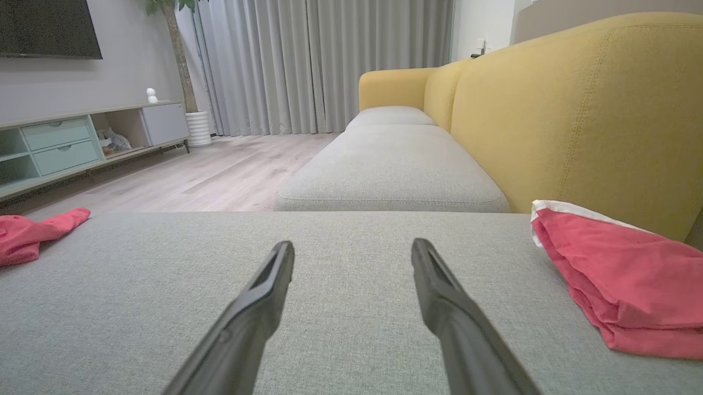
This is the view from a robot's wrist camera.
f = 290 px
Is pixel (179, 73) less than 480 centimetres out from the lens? yes
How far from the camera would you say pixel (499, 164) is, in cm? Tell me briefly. Seen from the camera, pixel (499, 164) lies at a depth of 81.7 centimetres.
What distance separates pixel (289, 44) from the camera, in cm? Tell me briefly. The z-distance from the camera to pixel (289, 44) is 351.2 centimetres.
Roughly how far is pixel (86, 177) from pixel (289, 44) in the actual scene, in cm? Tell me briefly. The distance separating pixel (86, 177) and pixel (289, 44) is roughly 245.6 centimetres.
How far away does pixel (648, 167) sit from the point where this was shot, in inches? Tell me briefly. Along the camera's viewing axis, pixel (648, 167) is 20.1 inches out.
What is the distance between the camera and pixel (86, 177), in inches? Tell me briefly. The camera is separated from pixel (86, 177) by 88.9 inches.
